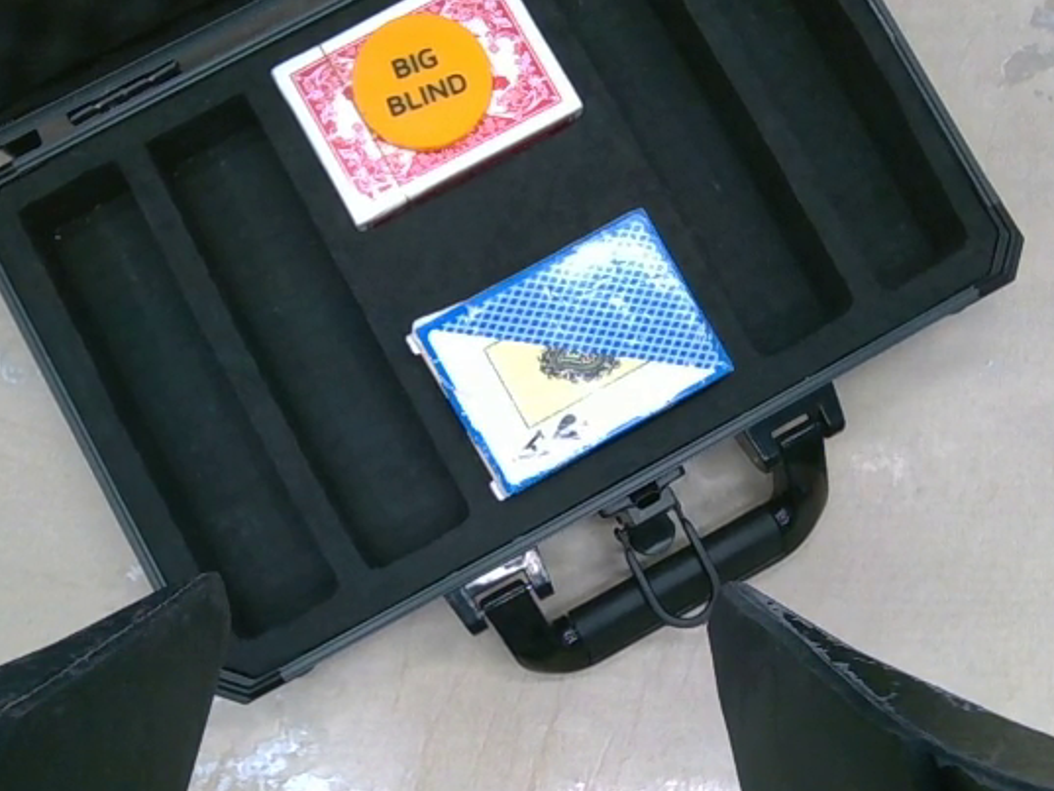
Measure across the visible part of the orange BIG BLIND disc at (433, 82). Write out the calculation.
Physical size ≈ 4.8 cm
Opposite edges: (354, 82), (491, 82)
Size in the image = 491 − 354 = 137 px
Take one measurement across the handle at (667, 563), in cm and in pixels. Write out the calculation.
Physical size ≈ 13.8 cm
Opposite edges: (517, 658), (826, 463)
Size in the image = √((826 − 517)² + (658 − 463)²) = 365 px
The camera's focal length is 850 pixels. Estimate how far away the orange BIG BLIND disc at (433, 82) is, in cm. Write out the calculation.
Depth = focal length × physical size / size in the image = 850 × 4.8 / 137 = 29.8 cm
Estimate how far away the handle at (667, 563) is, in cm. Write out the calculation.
Depth = focal length × physical size / size in the image = 850 × 13.8 / 365 = 32.1 cm
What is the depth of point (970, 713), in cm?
8.8
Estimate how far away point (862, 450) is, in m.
0.35
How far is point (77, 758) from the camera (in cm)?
9.6
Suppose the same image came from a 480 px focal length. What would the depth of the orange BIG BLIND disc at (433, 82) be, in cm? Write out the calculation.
Depth = focal length × physical size / size in the image = 480 × 4.8 / 137 = 16.8 cm
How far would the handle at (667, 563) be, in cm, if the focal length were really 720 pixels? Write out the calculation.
Depth = focal length × physical size / size in the image = 720 × 13.8 / 365 = 27.2 cm
